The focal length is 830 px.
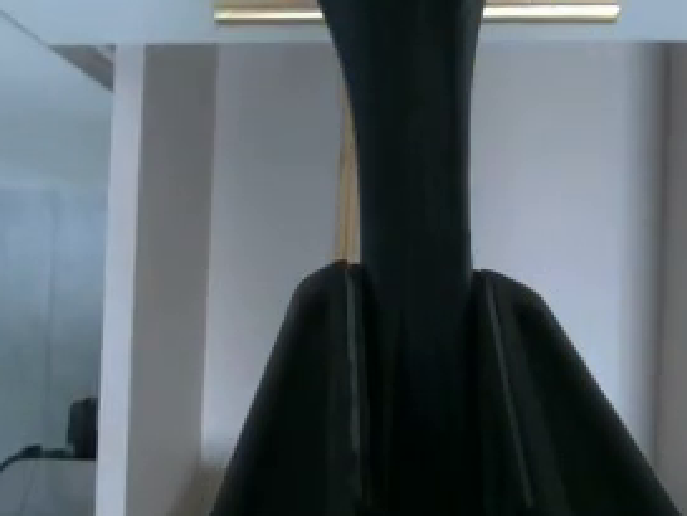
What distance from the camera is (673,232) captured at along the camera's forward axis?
19.51 inches

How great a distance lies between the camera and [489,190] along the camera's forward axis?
1.769ft

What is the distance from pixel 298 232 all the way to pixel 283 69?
0.364 feet

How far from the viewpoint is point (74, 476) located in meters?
0.715

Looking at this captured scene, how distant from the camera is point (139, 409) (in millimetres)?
457

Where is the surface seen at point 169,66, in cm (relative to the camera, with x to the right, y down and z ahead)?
(-10.1, -11.1, 49.2)

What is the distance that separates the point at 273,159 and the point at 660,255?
262 millimetres

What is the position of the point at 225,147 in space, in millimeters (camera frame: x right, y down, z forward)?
(-81, -75, 572)

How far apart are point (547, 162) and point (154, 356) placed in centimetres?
27.6

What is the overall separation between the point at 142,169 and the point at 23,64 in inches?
5.87

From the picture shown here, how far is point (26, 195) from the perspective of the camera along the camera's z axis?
0.959 meters

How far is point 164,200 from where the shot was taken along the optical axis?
0.483 m

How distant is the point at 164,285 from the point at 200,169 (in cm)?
9.3

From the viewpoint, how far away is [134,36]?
1.515 ft

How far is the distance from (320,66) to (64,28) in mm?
171

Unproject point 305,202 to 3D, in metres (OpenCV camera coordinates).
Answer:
(-0.025, -0.036, 0.561)

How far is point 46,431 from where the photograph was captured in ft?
3.123

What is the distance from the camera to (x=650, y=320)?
52.6 centimetres
